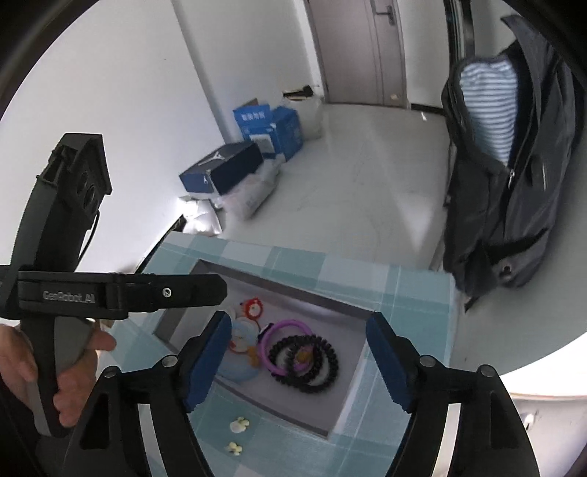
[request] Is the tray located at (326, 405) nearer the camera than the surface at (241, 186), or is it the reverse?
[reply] The tray located at (326, 405).
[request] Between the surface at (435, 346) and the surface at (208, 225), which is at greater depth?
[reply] The surface at (208, 225).
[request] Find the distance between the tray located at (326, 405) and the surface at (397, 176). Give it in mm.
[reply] 1109 mm.
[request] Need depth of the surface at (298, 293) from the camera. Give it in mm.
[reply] 184 mm.
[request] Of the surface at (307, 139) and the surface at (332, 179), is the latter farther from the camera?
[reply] No.
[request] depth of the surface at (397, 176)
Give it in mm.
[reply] 1020 mm.
